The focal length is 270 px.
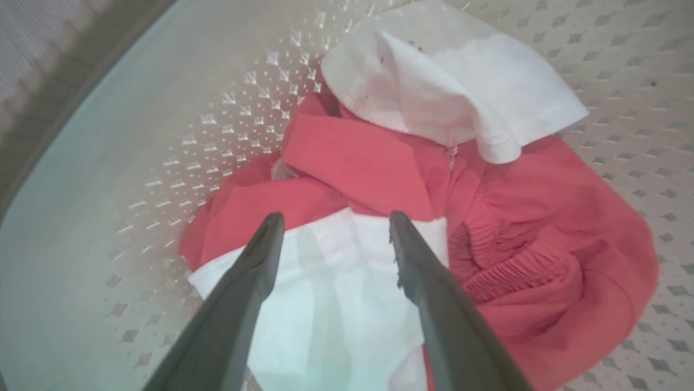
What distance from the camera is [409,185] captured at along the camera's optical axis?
0.492ft

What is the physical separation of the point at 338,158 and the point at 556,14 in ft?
0.83

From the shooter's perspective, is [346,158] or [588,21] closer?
[346,158]

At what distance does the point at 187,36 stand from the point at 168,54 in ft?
0.10

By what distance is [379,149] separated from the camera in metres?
0.15

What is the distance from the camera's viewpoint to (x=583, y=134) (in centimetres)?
23.1

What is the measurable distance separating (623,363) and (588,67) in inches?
11.01

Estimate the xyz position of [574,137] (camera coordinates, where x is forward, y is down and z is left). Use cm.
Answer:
(23.1, -4.4, -20.8)

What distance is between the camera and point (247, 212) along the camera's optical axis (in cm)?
14.2

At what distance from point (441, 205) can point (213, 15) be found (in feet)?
0.83

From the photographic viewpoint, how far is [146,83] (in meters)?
0.20

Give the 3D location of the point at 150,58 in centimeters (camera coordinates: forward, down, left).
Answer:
(20.4, -10.1, 15.2)

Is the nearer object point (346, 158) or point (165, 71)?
point (346, 158)

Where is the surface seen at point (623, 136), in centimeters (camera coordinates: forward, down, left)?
(23.0, -4.6, -25.6)

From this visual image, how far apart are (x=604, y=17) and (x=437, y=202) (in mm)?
254

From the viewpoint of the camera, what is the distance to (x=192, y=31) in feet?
0.76

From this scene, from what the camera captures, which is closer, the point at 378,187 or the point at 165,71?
the point at 378,187

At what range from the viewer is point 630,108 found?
0.752 ft

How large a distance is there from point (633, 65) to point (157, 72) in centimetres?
41.7

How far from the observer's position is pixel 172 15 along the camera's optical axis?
0.23 m

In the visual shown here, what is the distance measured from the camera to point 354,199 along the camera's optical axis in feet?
0.48
